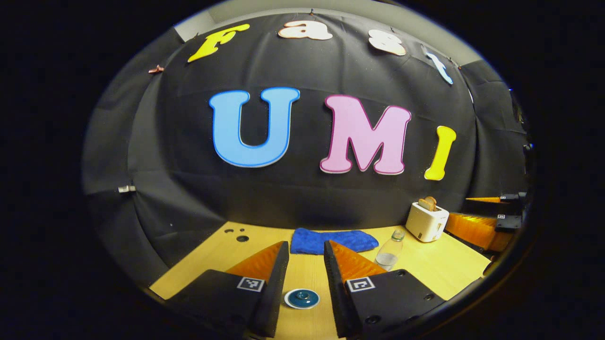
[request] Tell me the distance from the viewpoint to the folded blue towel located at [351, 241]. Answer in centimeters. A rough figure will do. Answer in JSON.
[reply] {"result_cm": 51}
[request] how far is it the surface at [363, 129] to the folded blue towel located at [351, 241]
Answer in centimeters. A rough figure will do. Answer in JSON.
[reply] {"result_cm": 47}
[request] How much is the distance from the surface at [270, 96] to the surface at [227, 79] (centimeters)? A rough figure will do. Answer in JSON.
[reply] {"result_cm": 21}
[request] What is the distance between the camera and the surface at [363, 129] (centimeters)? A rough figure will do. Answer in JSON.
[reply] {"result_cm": 45}
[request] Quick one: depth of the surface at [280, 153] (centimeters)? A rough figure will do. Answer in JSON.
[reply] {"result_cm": 48}
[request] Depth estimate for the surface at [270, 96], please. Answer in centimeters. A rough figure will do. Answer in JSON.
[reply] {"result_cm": 43}
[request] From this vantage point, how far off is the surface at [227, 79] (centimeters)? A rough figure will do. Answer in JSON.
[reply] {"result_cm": 41}
